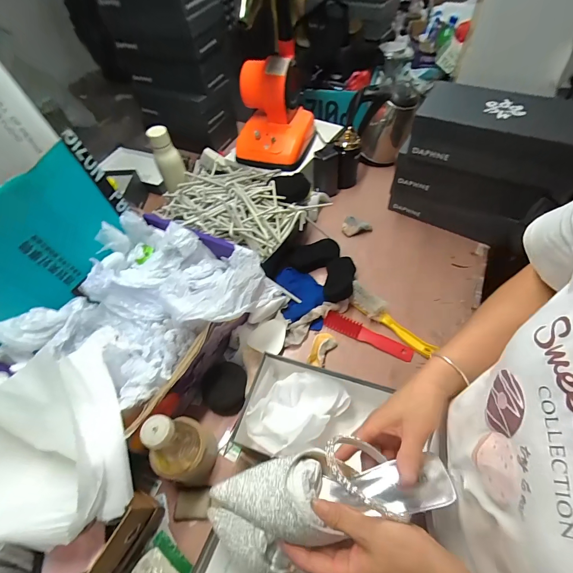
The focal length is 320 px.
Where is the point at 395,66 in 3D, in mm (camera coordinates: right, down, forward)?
(394, -796, 1142)

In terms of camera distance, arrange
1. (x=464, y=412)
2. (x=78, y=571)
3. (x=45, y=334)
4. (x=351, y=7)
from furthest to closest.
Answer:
1. (x=351, y=7)
2. (x=45, y=334)
3. (x=78, y=571)
4. (x=464, y=412)

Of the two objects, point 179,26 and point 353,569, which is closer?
point 353,569

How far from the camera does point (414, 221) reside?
2.761 feet

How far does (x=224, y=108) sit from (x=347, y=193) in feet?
1.67

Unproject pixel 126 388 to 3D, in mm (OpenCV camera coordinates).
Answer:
(-242, 154, 477)

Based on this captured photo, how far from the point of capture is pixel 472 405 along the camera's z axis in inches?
13.08

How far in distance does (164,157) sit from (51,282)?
396mm

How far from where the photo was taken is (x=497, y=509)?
25.8cm

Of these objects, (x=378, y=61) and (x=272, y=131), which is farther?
(x=378, y=61)

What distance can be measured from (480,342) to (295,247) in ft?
1.56

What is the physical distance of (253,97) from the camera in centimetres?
78.4

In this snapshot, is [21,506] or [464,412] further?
[21,506]

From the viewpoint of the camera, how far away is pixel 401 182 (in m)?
0.77

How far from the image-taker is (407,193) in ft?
2.58

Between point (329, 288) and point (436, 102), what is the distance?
1.434ft

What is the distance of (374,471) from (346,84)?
1051mm

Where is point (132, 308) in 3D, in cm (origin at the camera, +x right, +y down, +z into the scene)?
(-29.0, 4.1, 59.5)

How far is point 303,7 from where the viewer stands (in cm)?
108.2

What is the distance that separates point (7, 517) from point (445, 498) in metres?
0.59

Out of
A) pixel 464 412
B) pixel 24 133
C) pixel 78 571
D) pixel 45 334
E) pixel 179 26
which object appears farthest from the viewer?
pixel 179 26

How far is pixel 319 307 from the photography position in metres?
0.68

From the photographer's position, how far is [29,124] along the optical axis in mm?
466
